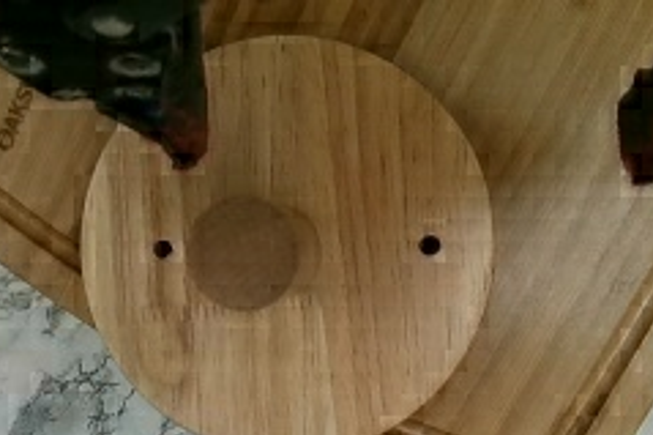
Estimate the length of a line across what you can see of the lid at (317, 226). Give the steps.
Physical size: about 14.2 cm
Edge pixels: (135, 387), (447, 113)
Size in the image = sqrt((447 - 135)^2 + (387 - 113)^2) = 415 px
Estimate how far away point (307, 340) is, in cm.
29.0
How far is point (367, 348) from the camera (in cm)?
28.6
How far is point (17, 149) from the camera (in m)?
0.326
